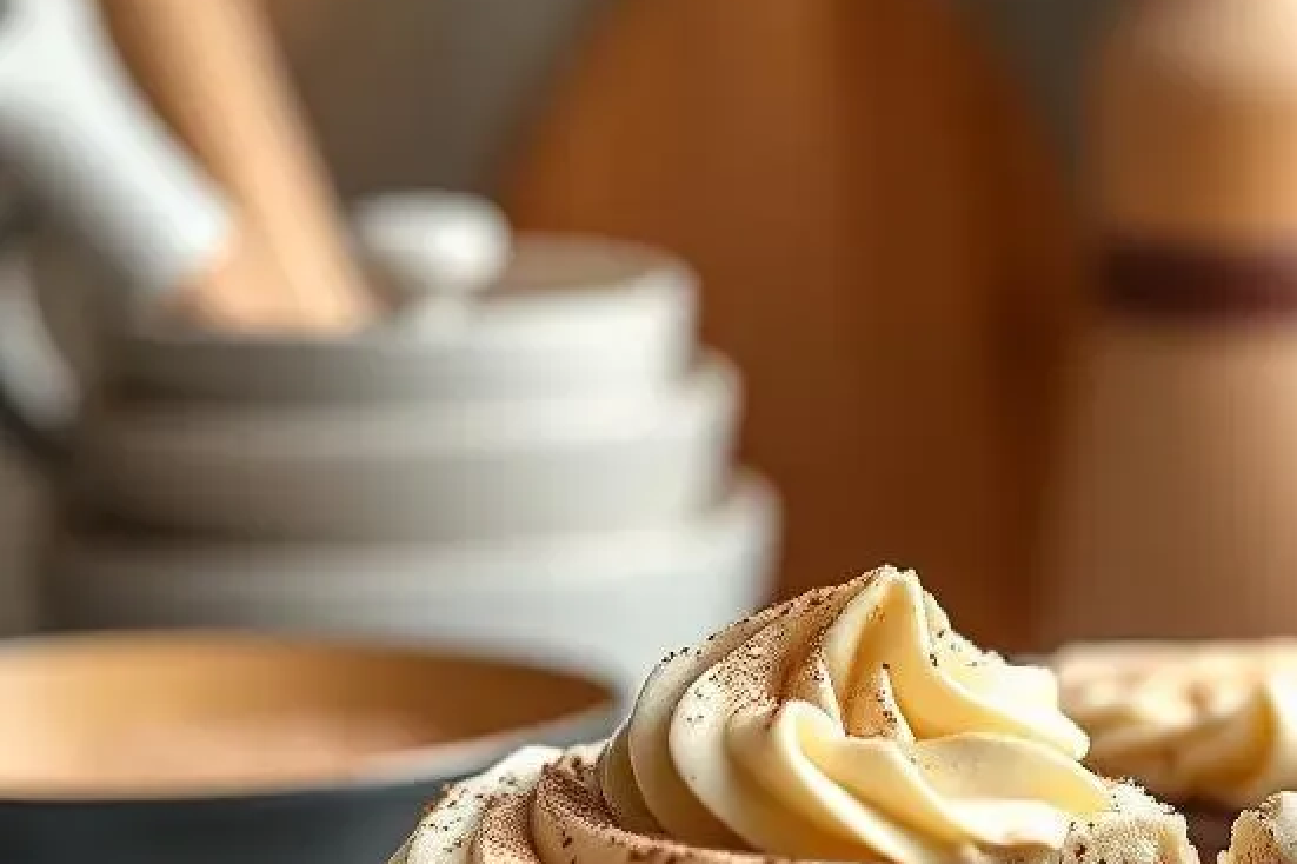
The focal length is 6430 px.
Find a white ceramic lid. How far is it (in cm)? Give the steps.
Pixel: (446, 318)
Edges: (104, 359), (693, 295)
Span in the image = √((693 − 104)² + (359 − 295)²) = 592 px
Real span ≈ 8.1 cm
Distance = focal length × real span ÷ span in the image = 6430 × 8.1 ÷ 592 = 88.0 cm
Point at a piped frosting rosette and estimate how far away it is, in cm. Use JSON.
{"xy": [787, 839], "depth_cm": 64.0}
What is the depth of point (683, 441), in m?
0.897
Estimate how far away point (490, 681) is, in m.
0.828
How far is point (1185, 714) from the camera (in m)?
0.754
